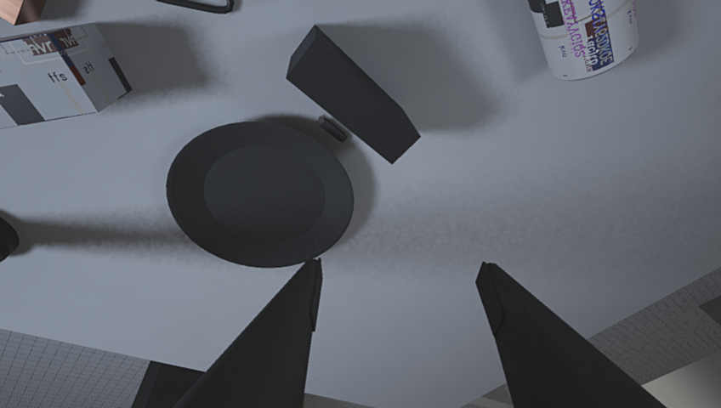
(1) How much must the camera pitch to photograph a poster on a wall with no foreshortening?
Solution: About 53°
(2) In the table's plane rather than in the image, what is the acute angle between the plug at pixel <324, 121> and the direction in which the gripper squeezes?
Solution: About 43°
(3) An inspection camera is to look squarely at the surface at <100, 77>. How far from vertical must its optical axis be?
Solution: About 90°
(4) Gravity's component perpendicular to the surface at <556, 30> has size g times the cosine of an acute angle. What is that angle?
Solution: About 64°
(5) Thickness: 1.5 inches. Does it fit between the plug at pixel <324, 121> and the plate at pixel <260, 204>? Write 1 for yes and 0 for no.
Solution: 0
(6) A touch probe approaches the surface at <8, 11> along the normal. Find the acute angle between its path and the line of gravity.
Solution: About 0°
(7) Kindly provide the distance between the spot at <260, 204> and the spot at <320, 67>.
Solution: About 8.7 inches
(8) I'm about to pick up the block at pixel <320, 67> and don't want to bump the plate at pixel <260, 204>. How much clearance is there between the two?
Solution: About 1.9 inches
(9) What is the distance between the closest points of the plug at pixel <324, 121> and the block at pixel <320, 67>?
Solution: About 1.0 inches
